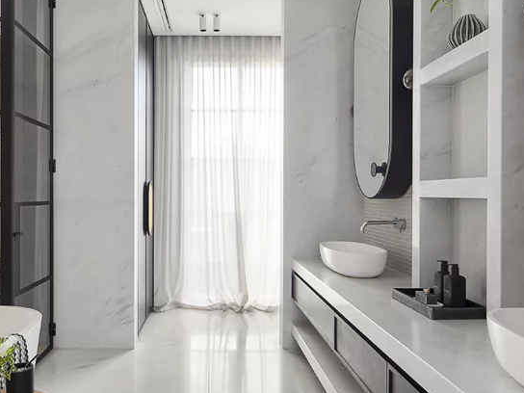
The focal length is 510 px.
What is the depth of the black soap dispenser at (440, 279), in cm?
179.1
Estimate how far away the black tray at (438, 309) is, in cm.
167.4
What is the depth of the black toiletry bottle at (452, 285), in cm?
172.6
